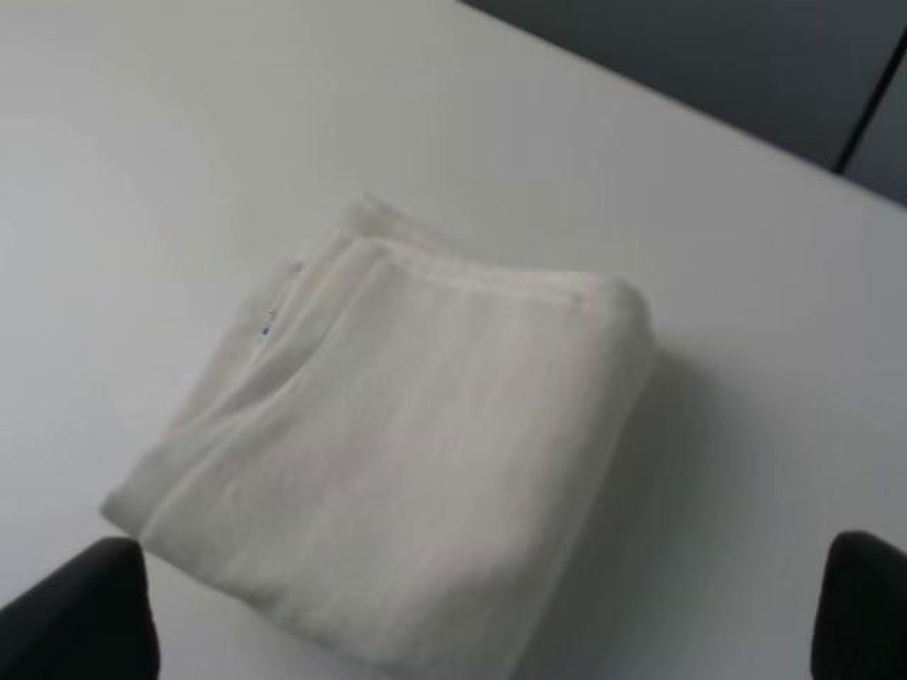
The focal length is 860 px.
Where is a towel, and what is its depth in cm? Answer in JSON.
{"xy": [413, 483], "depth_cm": 34.5}
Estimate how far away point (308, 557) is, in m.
0.329
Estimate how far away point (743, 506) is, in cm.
36.9
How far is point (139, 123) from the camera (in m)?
0.478
